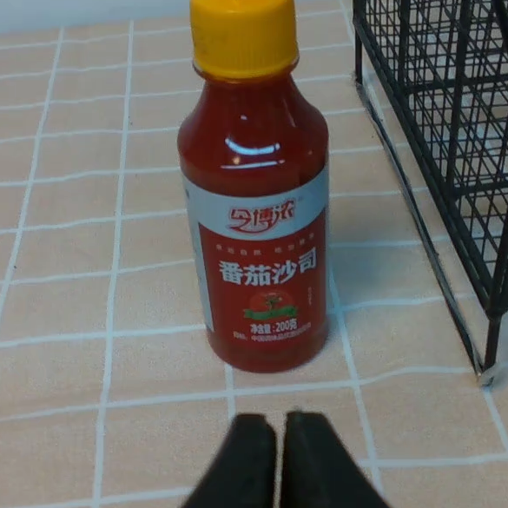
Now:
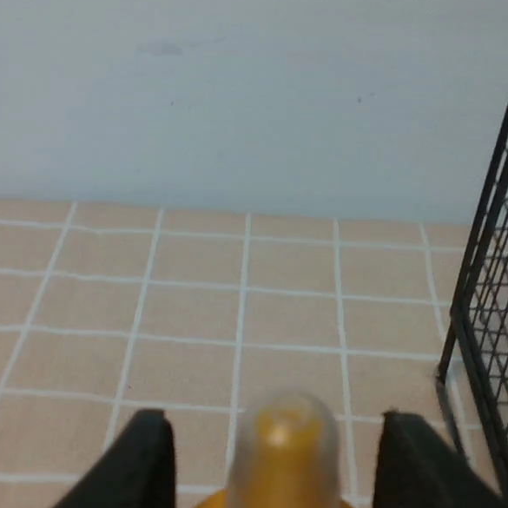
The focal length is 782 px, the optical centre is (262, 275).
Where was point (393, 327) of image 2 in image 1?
[324, 63]
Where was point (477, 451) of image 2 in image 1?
[388, 120]
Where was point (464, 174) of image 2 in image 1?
out of view
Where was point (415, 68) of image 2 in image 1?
out of view
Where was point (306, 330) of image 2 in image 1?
hidden
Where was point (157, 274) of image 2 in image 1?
[137, 60]
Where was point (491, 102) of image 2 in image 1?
out of view
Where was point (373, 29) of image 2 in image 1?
out of view
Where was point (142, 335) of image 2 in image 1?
[134, 96]
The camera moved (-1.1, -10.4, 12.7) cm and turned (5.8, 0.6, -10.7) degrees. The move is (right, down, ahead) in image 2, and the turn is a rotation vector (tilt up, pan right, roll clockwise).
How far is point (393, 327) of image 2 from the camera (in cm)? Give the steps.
Same point in image 1: (324, 63)
Lens distortion: small
Without the rotation = (324, 63) rotated by (-5.8, -0.6, 10.7) degrees = (345, 160)
Disparity in y = 160 − 327 = -167 px
Pixels from centre = 160 − 275 = -115 px
Depth = (focal length × move down − pixels from centre × move ahead) / disparity = (782 × (-10.4) − (-115) × 12.7) / (-167) = (-8132.8 − (-1460.5)) / (-167) = -6672.3 / (-167) = 40.0 cm
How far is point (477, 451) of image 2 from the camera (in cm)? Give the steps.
Same point in image 1: (388, 120)
Lens distortion: small
Without the rotation = (388, 120) rotated by (-5.8, -0.6, 10.7) degrees = (397, 225)
Disparity in y = 225 − 451 = -226 px
Pixels from centre = 225 − 275 = -50 px
Depth = (focal length × move down − pixels from centre × move ahead) / disparity = (782 × (-10.4) − (-50) × 12.7) / (-226) = (-8132.8 − (-635)) / (-226) = -7497.8 / (-226) = 33.2 cm
